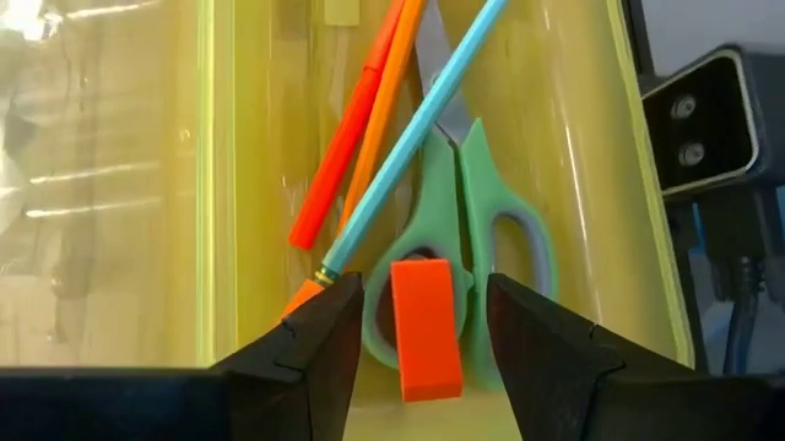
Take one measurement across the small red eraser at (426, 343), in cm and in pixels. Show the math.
Physical size ~ 3.8 cm
Opposite edges: (418, 259), (433, 400)
Apparent size = sqrt((433 - 418)**2 + (400 - 259)**2) = 142 px
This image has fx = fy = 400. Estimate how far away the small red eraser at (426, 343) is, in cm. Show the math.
Depth = focal length * physical size / apparent size = 400 * 3.8 / 142 = 10.7 cm
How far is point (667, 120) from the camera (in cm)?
14.9
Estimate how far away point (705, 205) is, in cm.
14.5
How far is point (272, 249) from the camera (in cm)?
14.5
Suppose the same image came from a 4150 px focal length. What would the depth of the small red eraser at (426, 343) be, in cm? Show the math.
Depth = focal length * physical size / apparent size = 4150 * 3.8 / 142 = 111.1 cm
